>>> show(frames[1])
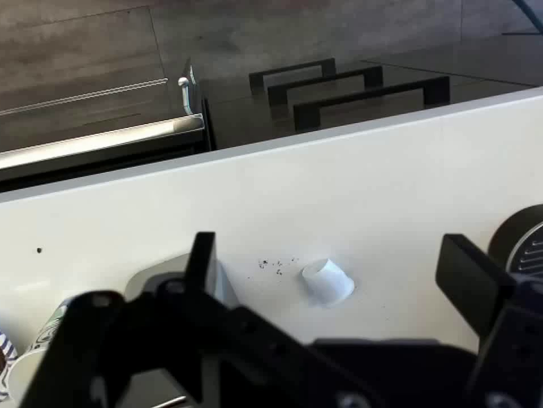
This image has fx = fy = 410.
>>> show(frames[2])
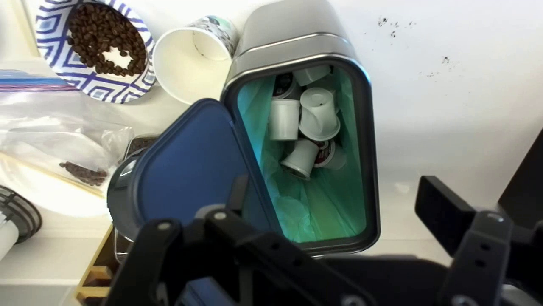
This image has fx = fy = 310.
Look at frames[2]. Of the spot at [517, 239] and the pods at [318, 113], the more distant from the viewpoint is the pods at [318, 113].
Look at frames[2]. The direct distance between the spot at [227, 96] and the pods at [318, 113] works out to 129 mm.
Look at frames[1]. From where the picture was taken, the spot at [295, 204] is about 480 mm away.
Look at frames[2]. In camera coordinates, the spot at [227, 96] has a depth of 248 mm.
